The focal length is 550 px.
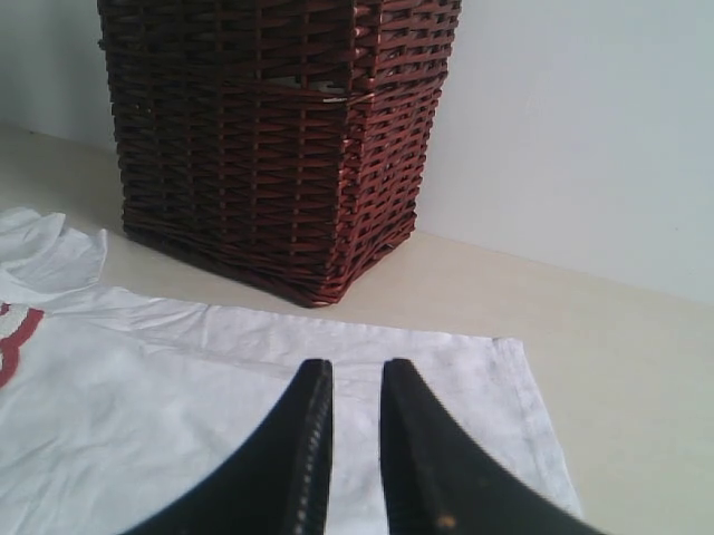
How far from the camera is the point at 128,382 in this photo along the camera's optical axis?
0.40 metres

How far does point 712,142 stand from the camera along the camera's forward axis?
1.797ft

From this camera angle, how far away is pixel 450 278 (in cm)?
61.0

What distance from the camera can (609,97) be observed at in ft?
1.85

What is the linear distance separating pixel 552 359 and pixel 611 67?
295 millimetres

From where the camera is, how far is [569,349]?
0.51 meters

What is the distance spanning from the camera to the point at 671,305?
2.006 feet

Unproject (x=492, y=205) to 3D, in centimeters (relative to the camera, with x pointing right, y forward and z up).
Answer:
(16.5, 66.2, 4.9)

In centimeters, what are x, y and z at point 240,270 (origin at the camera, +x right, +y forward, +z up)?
(-11.3, 54.1, -2.4)

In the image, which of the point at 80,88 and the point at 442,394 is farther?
the point at 80,88

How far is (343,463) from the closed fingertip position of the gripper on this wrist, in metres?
0.26

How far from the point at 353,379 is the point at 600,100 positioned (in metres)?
0.38

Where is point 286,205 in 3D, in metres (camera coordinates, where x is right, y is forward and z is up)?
(-0.061, 0.483, 0.036)

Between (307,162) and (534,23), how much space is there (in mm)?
288

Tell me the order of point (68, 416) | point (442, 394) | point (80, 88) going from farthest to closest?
point (80, 88) > point (442, 394) > point (68, 416)

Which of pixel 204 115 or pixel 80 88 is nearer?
pixel 204 115

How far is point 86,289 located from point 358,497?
319mm

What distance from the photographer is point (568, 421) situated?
0.42 meters

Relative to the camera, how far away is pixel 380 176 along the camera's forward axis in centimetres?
50.7

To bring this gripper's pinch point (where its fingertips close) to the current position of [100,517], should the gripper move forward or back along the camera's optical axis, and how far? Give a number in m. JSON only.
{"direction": "forward", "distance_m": 0.163}

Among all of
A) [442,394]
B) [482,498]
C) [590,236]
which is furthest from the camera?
[590,236]

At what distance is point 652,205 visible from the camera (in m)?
0.59

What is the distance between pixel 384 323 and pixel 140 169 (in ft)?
0.92

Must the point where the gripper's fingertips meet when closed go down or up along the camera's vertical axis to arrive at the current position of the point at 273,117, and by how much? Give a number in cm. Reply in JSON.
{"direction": "up", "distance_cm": 13.5}

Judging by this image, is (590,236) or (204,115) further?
(590,236)

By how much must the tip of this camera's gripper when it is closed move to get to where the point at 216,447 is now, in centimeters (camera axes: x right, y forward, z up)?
(-8.5, 22.4, -9.4)

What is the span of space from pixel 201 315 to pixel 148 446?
16.9 cm
